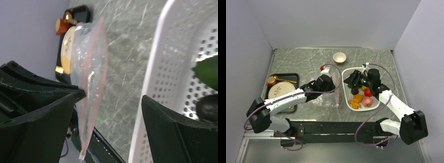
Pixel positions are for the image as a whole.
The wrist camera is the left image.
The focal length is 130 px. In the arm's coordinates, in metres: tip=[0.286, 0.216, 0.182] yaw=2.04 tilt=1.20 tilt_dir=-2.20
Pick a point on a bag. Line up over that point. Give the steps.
Bag: at (89, 68)
Spot straight below the gripper: (162, 96)
Gap right in the picture ≈ -0.057 m
Gap up in the picture ≈ 0.043 m
Picture right, in the arm's axes = (cos(yaw), sin(yaw)) = (cos(2.04), sin(2.04)) = (-0.452, 0.892)
Picture up, in the arm's axes = (-sin(yaw), cos(yaw)) = (-0.892, -0.452)
Move = gap right * picture right + gap up * picture up = -0.057 * (-0.452, 0.892) + 0.043 * (-0.892, -0.452) = (-0.013, -0.070) m
New position = tip + move = (0.286, 0.216) + (-0.013, -0.070) = (0.273, 0.146) m
Length of the move = sqrt((-0.013)^2 + (-0.070)^2) = 0.071 m
Lined up already (within 0.02 m)? 0.071 >= 0.02, so no
